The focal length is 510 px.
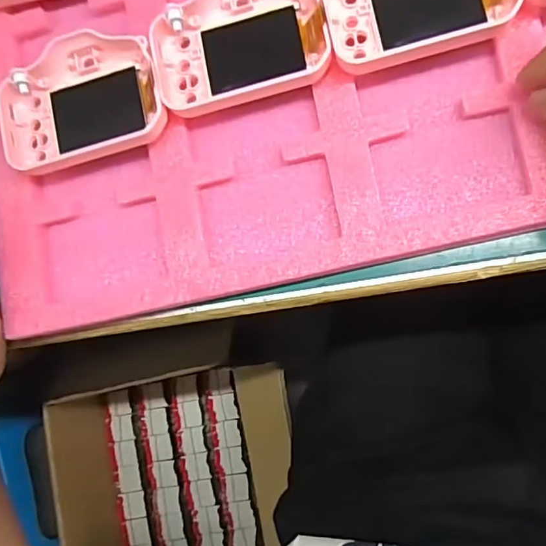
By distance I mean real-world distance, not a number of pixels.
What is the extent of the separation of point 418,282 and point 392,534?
0.666 feet

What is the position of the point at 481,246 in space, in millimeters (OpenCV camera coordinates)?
(98, -12, 235)

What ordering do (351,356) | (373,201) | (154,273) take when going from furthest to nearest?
(351,356) > (154,273) > (373,201)

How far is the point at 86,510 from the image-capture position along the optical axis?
881mm

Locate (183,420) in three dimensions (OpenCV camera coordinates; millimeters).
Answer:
(-174, 287, 983)

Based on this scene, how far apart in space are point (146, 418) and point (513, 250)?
89.9 cm

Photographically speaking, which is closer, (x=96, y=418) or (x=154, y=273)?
(x=154, y=273)

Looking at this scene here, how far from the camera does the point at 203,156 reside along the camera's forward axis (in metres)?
0.260

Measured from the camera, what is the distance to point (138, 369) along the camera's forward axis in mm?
843

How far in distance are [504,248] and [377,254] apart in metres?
0.061

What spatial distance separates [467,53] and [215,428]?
2.791ft

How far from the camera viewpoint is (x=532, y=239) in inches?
9.11

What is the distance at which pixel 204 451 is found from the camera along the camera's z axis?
97.2 centimetres

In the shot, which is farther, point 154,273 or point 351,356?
point 351,356

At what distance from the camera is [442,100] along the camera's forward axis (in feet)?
0.800

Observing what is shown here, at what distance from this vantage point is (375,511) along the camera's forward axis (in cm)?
34.7

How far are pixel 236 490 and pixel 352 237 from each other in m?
0.828

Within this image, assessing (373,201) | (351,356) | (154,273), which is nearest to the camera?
(373,201)

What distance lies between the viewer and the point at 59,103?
274 millimetres

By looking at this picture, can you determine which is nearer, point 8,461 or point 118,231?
point 118,231

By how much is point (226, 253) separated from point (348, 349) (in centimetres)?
25.5

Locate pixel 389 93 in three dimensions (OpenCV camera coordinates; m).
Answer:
(0.057, -0.087, 0.251)

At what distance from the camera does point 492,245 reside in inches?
9.22
